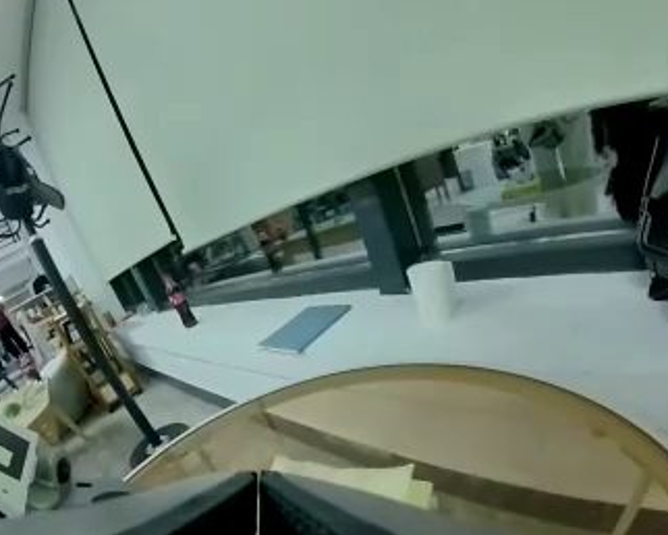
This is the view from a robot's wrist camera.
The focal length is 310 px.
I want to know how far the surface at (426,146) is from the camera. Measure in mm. 558 mm
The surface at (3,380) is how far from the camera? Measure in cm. 167.8 cm
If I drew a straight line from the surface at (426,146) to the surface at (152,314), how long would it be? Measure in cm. 200.9 cm
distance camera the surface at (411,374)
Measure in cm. 37.9 cm
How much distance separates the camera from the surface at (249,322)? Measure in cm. 98.1 cm
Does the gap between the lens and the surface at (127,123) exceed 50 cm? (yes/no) yes
